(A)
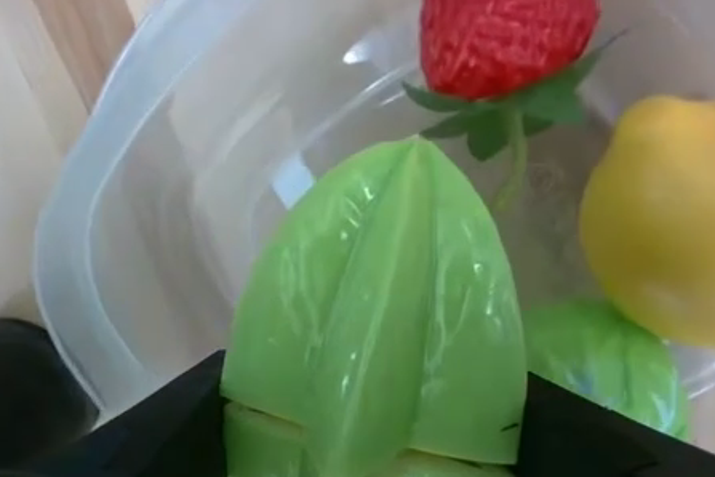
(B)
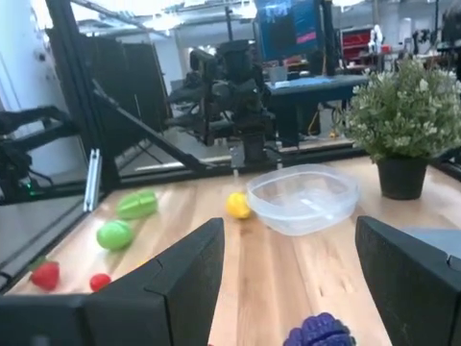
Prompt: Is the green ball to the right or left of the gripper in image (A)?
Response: right

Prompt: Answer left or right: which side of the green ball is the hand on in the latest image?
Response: right

